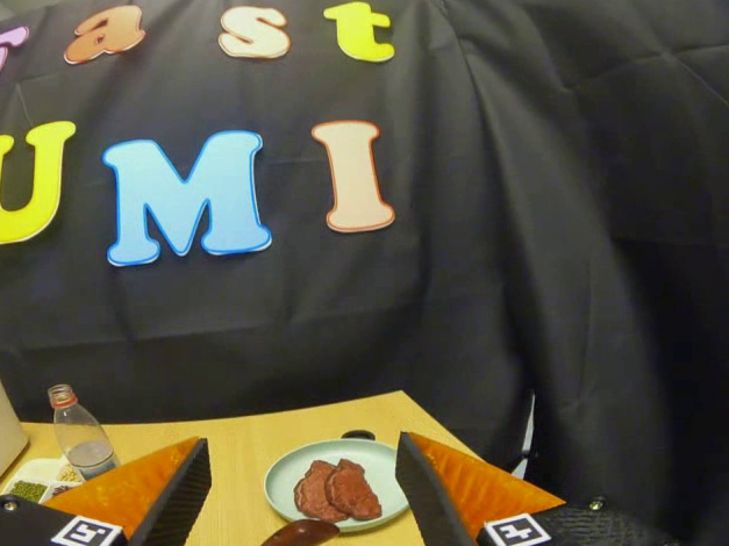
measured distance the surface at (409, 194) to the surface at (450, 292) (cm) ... 27.5
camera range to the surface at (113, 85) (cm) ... 64.9
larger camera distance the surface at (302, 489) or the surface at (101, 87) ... surface at (101, 87)
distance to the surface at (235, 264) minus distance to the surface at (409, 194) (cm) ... -11.6
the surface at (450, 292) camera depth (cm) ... 84.6
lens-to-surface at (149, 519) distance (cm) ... 6.6
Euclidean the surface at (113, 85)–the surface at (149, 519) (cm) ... 99.9
